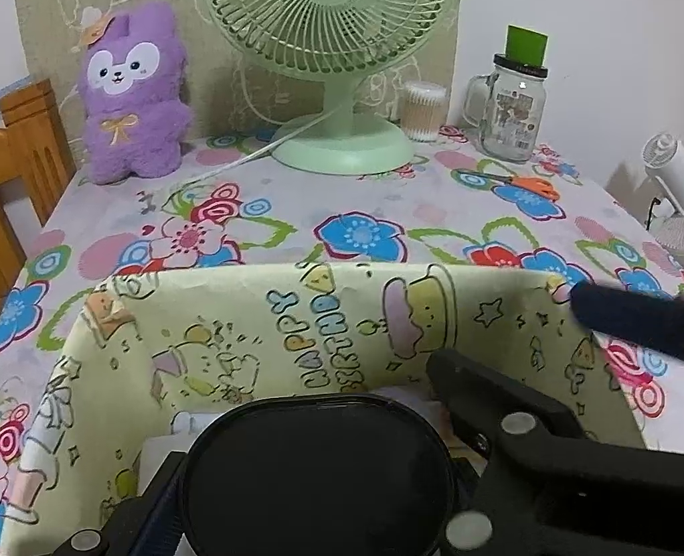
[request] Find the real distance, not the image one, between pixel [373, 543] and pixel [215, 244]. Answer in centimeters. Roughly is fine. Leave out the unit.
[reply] 29
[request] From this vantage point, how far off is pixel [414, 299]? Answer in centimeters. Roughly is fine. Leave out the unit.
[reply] 16
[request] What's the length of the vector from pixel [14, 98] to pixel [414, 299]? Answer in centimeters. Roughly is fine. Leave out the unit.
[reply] 54
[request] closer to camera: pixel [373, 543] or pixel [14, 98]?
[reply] pixel [373, 543]
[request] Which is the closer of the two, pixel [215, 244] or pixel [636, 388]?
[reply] pixel [636, 388]
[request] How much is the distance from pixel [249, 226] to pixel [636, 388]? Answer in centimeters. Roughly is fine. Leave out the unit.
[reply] 33
